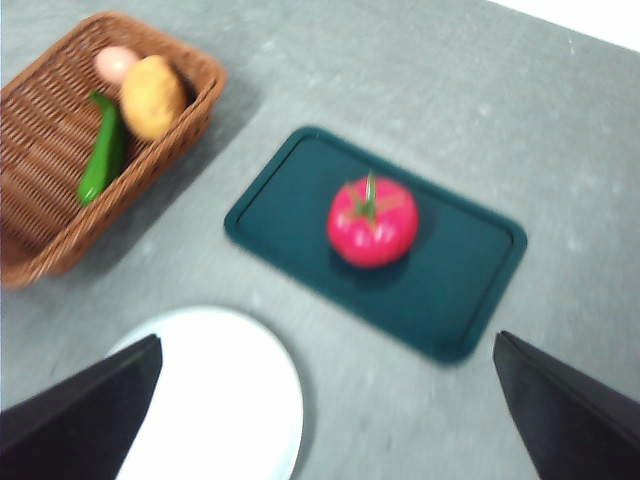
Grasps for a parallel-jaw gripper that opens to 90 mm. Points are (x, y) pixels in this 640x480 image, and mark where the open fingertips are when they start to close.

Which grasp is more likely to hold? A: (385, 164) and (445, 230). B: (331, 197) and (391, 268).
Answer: B

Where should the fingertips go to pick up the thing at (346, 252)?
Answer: [[322, 219], [423, 231]]

